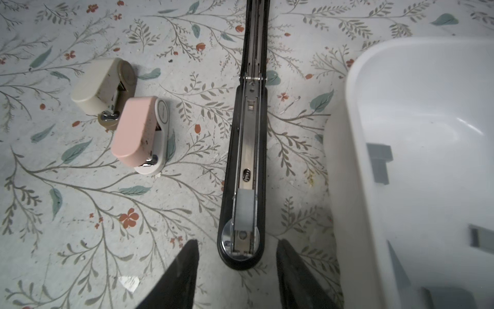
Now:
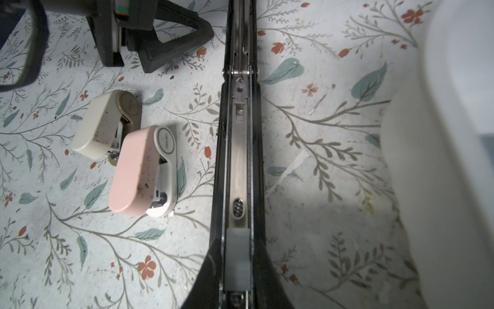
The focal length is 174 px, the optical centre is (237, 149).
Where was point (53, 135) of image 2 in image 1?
[25, 87]
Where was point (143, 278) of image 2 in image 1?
[125, 227]
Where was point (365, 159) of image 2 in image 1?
[313, 150]
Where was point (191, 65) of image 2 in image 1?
[189, 55]
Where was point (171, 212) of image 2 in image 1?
[159, 173]
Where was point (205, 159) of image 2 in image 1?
[194, 134]
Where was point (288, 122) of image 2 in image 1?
hidden
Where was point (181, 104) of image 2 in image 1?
[177, 85]
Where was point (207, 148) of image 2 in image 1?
[197, 125]
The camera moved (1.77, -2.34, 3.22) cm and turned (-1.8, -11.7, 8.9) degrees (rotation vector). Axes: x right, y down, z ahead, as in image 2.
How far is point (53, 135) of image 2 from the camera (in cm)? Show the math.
Match in image 1: (25, 87)
Lens distortion: small
Without the rotation = (25, 87) rotated by (1.8, 11.7, -8.9) degrees = (90, 118)
Shift in x = 90 − 53 = 37 px
Pixels from centre = 90 − 237 = -147 px
Depth = (focal length × move right − pixels from centre × move ahead) ÷ shift = (174 × 1.77 − (-147) × 3.22) ÷ 37 = (307.98 − (-473.34)) ÷ 37 = 781.32 ÷ 37 = 21.1 cm
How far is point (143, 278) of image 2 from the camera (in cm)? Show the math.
Match in image 1: (125, 227)
Lens distortion: small, but non-square pixels can throw off triangulation
Depth ≈ 13.1 cm
